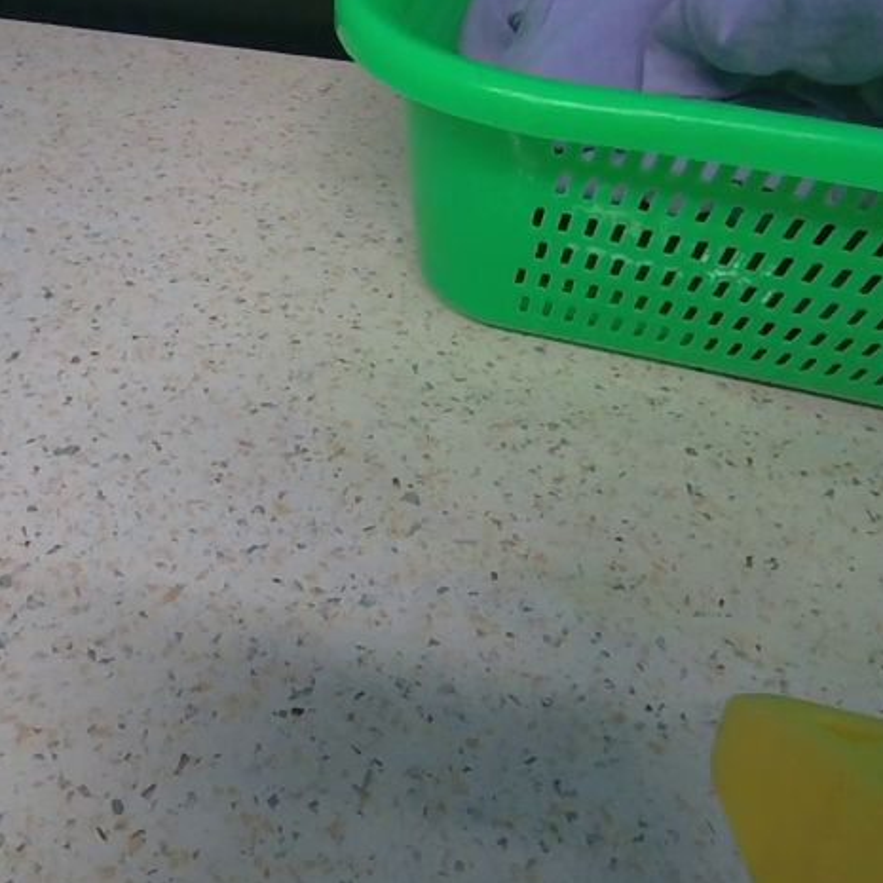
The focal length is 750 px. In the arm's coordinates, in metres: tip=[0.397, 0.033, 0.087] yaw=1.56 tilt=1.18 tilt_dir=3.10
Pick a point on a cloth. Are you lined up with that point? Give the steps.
Cloth: pixel (838, 56)
Going straight down, the gripper lands at: (320, 873)
Offset right in the image ≈ 0.126 m
Offset up in the image ≈ 0.164 m
Image right, in the arm's axes = (cos(yaw), sin(yaw)) = (cos(1.56), sin(1.56)) = (0.011, 1.000)
Image up, in the arm's axes = (-sin(yaw), cos(yaw)) = (-1.000, 0.011)
Move = offset right · image right + offset up · image up = 0.126 · (0.011, 1.000) + 0.164 · (-1.000, 0.011) = (-0.163, 0.128) m
Goal = tip + move = (0.397, 0.033) + (-0.163, 0.128) = (0.234, 0.161) m
Length of the move = √((-0.163)² + 0.128²) = 0.207 m
Lined up (within 0.02 m)? 0.207 ≥ 0.02, so no
